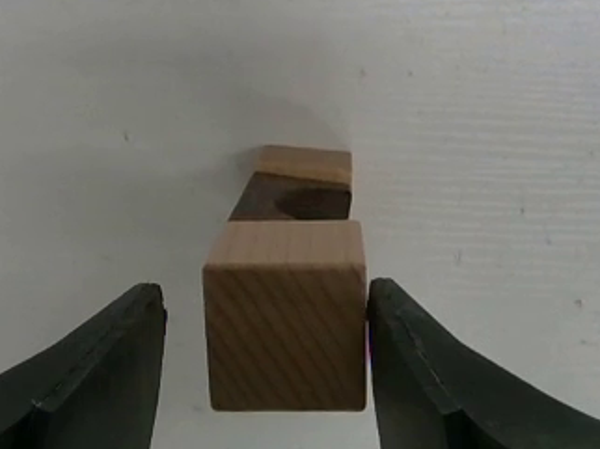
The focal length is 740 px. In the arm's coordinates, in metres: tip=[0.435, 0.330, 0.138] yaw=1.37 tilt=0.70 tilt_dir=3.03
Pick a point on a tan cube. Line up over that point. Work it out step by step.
Tan cube: at (284, 280)
Going straight down, the gripper lands at: (264, 296)
Gap right in the picture: about 0.005 m
Gap up in the picture: about 0.007 m
Picture right, in the arm's axes = (cos(yaw), sin(yaw)) = (cos(1.37), sin(1.37)) = (0.199, 0.980)
Picture up, in the arm's axes = (-sin(yaw), cos(yaw)) = (-0.980, 0.199)
Move = gap right * picture right + gap up * picture up = 0.005 * (0.199, 0.980) + 0.007 * (-0.980, 0.199) = (-0.006, 0.006) m
New position = tip + move = (0.435, 0.330) + (-0.006, 0.006) = (0.429, 0.336) m
Distance to move = sqrt((-0.006)^2 + 0.006^2) = 0.008 m
Already lined up (within 0.02 m)? 0.008 < 0.02, so yes
